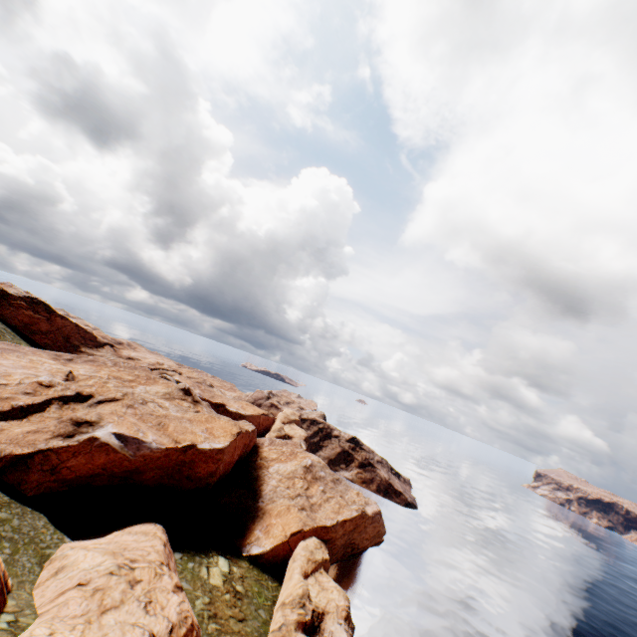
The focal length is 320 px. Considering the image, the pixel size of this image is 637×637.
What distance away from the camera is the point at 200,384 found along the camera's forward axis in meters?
78.6

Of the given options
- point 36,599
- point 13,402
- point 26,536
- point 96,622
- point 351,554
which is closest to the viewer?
point 96,622

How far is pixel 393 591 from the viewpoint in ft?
141

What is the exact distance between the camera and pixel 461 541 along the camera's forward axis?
224 ft

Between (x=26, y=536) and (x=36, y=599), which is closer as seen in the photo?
(x=36, y=599)

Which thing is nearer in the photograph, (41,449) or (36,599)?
(36,599)

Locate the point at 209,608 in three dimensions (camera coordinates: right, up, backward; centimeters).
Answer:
(-908, -2418, -2655)

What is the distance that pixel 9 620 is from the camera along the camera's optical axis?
54.2ft

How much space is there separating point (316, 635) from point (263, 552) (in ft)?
33.8

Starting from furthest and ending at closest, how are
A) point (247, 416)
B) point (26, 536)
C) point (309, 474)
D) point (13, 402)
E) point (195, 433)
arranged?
point (247, 416), point (309, 474), point (195, 433), point (13, 402), point (26, 536)

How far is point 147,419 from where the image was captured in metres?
41.0

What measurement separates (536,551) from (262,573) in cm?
8131

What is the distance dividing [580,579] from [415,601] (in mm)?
59038

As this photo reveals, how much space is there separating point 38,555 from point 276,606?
822 inches

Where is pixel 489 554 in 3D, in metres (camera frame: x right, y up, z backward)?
(35.91, -49.73, -67.00)

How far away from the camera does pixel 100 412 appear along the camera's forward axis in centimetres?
3381

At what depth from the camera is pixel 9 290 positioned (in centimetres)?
5984

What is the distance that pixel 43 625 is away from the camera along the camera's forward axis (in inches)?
642

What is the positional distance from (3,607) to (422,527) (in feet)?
232

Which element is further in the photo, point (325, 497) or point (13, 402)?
point (325, 497)

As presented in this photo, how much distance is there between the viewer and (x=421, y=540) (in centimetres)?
6156

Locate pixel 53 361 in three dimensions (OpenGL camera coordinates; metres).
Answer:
(-39.87, -6.51, -47.88)

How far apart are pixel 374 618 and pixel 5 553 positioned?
121ft
